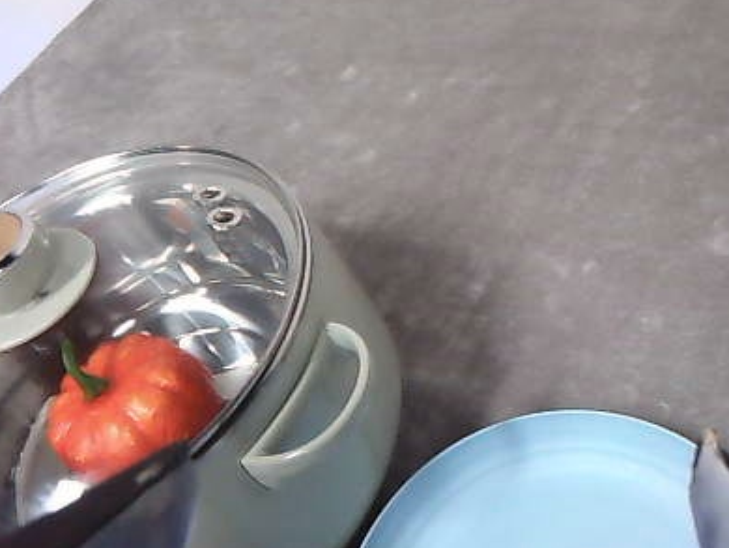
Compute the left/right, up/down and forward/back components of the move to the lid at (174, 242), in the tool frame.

Move 150 mm to the left, 68 mm down and 336 mm forward.

